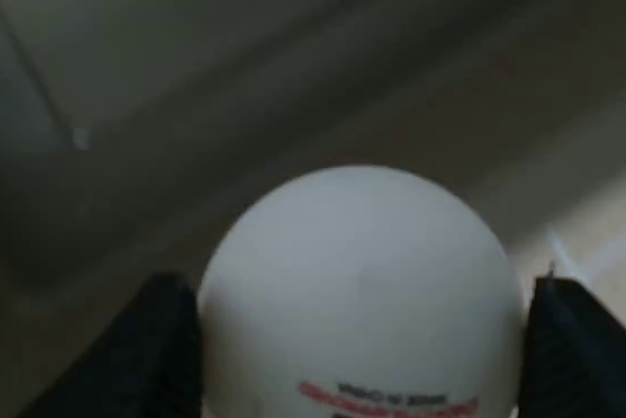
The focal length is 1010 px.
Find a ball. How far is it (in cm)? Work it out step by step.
Position in the image: (359, 299)
Opposite edges: (203, 331), (523, 326)
Apparent span = sqrt((523 - 203)^2 + (331 - 326)^2) = 320 px
Real span ≈ 3.5 cm
Distance from the camera = focal length * real span / apparent span = 1010 * 3.5 / 320 = 11.0 cm
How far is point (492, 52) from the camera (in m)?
0.297
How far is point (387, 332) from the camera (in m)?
0.103
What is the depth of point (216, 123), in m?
0.276
